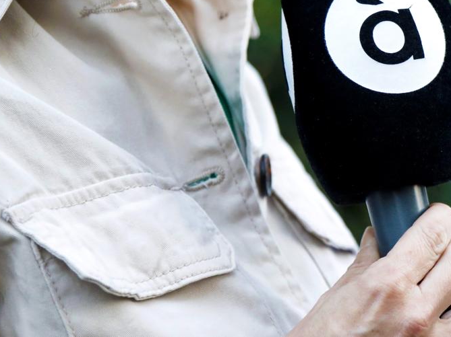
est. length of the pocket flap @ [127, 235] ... 4.7 inches
